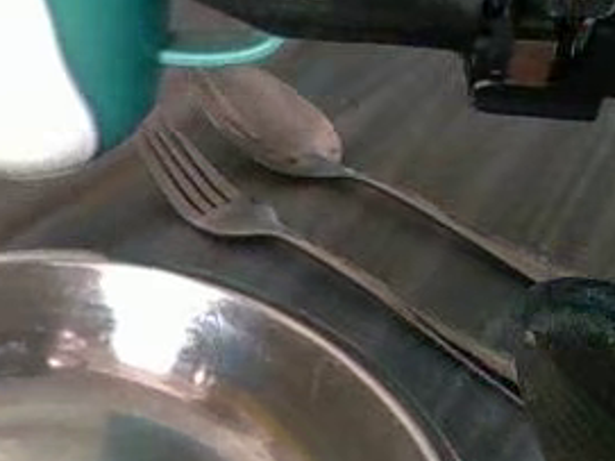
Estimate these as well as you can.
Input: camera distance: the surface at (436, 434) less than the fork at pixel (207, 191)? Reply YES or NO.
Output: YES
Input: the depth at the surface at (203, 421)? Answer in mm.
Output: 210 millimeters
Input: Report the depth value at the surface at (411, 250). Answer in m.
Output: 0.284 meters
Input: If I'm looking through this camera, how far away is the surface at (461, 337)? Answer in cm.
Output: 25.2 centimeters
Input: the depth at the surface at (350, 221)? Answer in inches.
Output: 11.5 inches
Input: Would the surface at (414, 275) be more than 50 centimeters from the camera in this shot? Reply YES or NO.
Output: NO
